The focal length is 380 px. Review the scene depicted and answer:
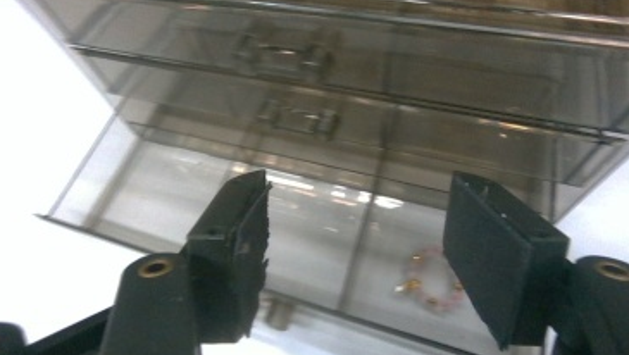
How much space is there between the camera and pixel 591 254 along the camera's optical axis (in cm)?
16.7

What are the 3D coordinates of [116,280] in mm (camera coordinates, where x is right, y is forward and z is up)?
(-100, 189, -52)

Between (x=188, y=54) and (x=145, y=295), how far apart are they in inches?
4.60

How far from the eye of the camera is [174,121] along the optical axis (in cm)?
23.4

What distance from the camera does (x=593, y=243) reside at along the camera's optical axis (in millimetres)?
169

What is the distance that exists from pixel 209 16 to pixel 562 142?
13.1 cm

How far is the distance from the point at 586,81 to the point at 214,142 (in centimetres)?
18.0

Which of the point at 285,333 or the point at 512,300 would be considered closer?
the point at 512,300

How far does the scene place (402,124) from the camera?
0.483ft

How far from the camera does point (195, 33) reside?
14.1 centimetres

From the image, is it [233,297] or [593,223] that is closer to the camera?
[233,297]

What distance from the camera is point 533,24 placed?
0.10m

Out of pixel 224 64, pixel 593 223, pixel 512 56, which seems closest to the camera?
pixel 512 56

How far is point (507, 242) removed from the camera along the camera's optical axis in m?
0.07

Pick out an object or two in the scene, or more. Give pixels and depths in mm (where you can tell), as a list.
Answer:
- small beaded bracelet [431, 285]
- lowest drawer [309, 240]: 186 mm
- small metal knob [278, 312]: 156 mm

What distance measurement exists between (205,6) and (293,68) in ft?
0.12

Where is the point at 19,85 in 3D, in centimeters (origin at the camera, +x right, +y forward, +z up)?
(-21.5, 27.5, 6.7)

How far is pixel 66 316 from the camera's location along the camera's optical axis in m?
0.18
